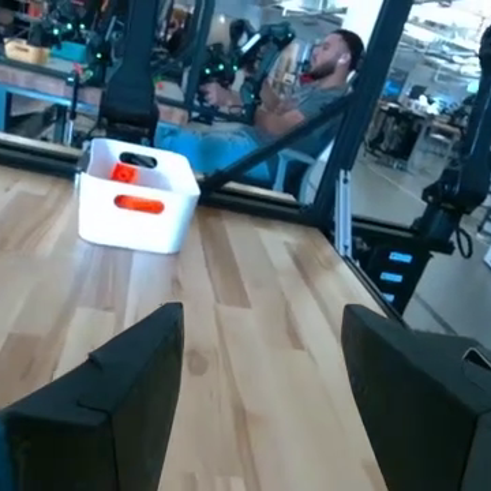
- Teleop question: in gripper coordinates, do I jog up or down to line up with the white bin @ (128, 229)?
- down
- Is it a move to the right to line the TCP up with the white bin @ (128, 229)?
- nope
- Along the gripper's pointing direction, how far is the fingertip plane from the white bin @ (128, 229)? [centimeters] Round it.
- 40 centimeters
